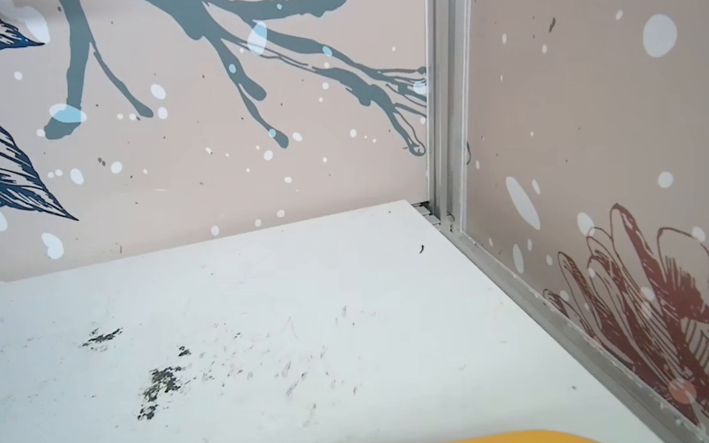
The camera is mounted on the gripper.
estimated 3D distance, point (179, 160) to point (72, 358): 22cm
estimated depth of point (332, 355): 33cm
deeper object, point (159, 429) vs point (179, 160): point (179, 160)
